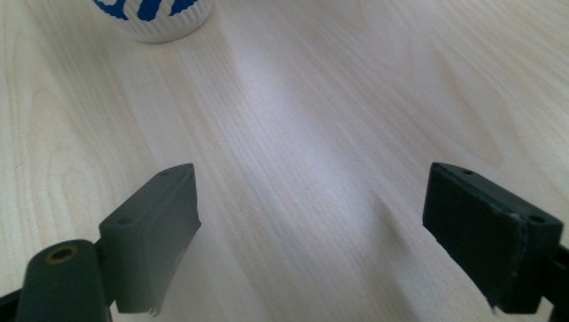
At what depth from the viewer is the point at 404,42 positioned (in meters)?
0.156

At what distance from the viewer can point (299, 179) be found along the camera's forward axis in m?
0.126

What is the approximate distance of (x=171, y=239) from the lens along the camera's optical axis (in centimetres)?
7.6

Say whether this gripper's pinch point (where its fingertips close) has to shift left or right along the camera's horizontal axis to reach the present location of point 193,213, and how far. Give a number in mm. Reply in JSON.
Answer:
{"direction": "left", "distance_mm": 38}

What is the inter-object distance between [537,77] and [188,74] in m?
0.179

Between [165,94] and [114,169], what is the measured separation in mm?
42

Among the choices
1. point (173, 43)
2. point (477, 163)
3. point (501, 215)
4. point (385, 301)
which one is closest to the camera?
point (501, 215)

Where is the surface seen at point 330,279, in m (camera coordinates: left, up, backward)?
(-0.018, -0.046, -0.111)

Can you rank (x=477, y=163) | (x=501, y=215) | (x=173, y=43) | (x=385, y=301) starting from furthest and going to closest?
(x=173, y=43)
(x=477, y=163)
(x=385, y=301)
(x=501, y=215)

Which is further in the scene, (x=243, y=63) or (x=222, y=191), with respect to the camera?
(x=243, y=63)

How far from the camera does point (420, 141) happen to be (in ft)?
0.439

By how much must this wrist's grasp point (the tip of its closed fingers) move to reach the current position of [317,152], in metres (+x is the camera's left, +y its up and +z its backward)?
(-0.006, 0.010, -0.019)

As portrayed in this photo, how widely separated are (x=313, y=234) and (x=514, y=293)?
0.217 feet

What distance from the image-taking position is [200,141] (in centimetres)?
13.2

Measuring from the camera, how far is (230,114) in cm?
13.8

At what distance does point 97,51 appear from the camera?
15.1cm

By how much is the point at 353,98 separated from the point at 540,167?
8.9 centimetres

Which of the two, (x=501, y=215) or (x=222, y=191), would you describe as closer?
(x=501, y=215)

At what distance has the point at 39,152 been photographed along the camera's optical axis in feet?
0.425

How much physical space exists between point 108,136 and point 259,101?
0.071m

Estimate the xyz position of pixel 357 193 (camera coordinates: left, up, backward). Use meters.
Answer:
(-0.031, -0.014, -0.124)

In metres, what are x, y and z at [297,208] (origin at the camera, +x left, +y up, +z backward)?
(-0.006, -0.020, -0.121)

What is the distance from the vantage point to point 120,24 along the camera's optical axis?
0.141m

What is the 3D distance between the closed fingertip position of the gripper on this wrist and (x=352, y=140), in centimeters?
3.5

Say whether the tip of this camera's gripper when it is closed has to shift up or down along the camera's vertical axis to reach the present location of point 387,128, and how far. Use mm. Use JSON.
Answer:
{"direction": "up", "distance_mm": 22}

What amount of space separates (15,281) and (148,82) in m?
0.097
